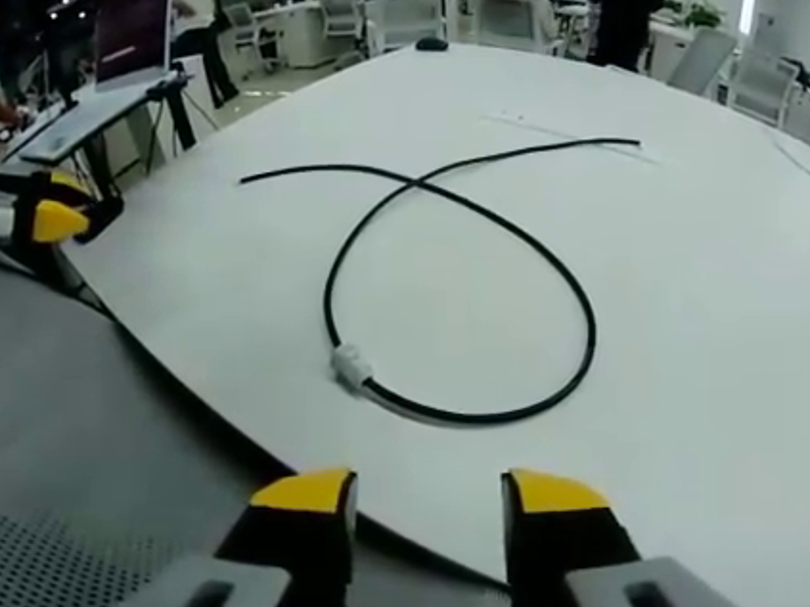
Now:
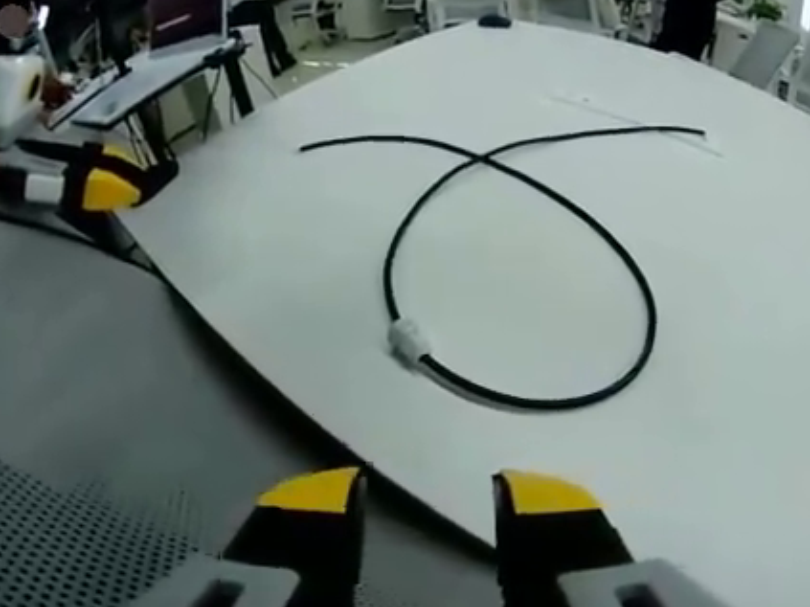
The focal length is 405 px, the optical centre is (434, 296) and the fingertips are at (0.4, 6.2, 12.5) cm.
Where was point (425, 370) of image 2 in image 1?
[368, 394]
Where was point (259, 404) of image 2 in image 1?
[212, 440]
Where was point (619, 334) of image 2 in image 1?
[557, 345]
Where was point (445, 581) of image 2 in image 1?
[407, 597]
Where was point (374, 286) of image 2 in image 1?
[314, 314]
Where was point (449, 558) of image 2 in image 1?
[409, 575]
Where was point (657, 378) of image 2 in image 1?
[599, 385]
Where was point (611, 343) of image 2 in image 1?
[549, 355]
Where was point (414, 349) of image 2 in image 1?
[357, 373]
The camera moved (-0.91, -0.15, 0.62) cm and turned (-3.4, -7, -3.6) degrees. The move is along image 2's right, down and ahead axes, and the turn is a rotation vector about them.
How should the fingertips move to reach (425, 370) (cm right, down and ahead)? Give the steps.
In image 1: (368, 394)
Lens distortion: too large to triangulate
Depth ≈ 27.0 cm
Right of the camera = (x − centre x) × depth / focal length = (425 − 434) × 27.0 / 405 = -0.6 cm
Down from the camera = (y − centre y) × depth / focal length = (370 − 296) × 27.0 / 405 = 4.9 cm
Offset = (right, down, depth) − fingertips = (-0.6, 4.9, 27.0) − (0.4, 6.2, 12.5) = (-1.0, -1.3, 14.5) cm
Would the fingertips close on that exact spot? no
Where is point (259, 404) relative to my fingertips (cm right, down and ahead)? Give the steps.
In image 1: (212, 440)
Lens distortion: too large to triangulate
Depth ≈ 25.9 cm
Right of the camera ≈ -12.3 cm
Down from the camera ≈ 7.6 cm
Offset = (right, down, depth) − fingertips = (-12.3, 7.6, 25.9) − (0.4, 6.2, 12.5) = (-12.7, 1.4, 13.4) cm
Would the fingertips close on that exact spot? no
